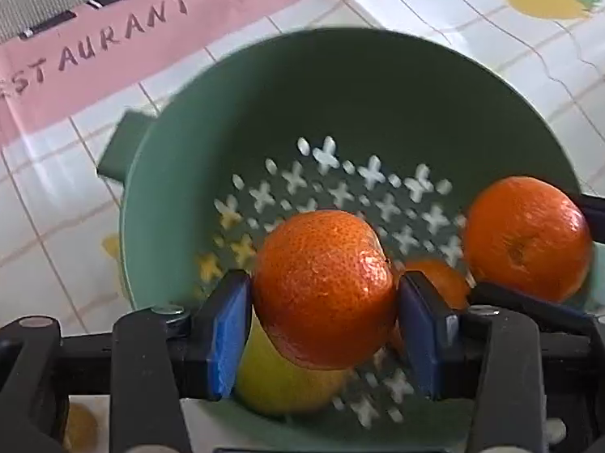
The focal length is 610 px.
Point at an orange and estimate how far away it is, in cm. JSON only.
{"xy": [321, 275], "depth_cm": 13.3}
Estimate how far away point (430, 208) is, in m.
0.327
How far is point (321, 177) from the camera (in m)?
0.330
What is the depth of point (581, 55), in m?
0.412
